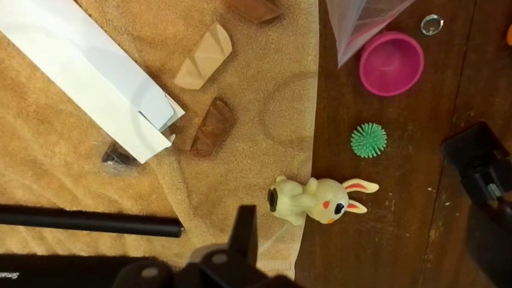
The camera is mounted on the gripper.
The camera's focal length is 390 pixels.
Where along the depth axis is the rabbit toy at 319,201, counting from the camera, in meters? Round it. From the viewpoint of this photo, the rabbit toy at 319,201 is 0.46 m away.
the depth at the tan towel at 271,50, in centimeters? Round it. The estimated depth of the tan towel at 271,50 from the camera is 38 cm.
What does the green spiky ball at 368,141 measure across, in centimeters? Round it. From the image, the width of the green spiky ball at 368,141 is estimated at 4 cm.
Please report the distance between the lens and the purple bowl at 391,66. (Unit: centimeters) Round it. The camera is separated from the purple bowl at 391,66 by 39 cm.
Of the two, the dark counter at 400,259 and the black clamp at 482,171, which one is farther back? As for the dark counter at 400,259 and the black clamp at 482,171, the farther away is the dark counter.
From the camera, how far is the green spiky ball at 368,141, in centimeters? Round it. The green spiky ball at 368,141 has a depth from the camera of 42 cm.
